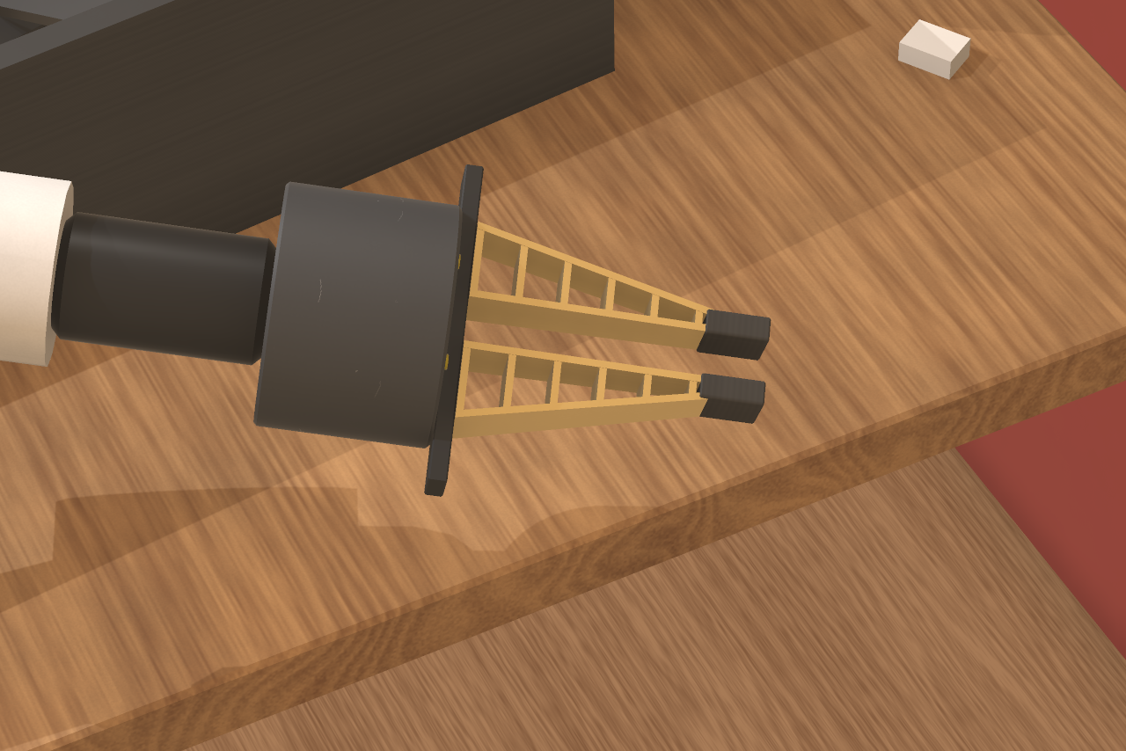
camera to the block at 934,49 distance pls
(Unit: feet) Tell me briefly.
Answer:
About 4.2 ft.
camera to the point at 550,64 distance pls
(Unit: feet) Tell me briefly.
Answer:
About 4.2 ft.
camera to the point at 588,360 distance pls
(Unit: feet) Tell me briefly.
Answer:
About 3.3 ft.
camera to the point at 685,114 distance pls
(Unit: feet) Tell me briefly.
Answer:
About 4.2 ft.
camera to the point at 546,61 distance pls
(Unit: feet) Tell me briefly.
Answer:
About 4.2 ft.
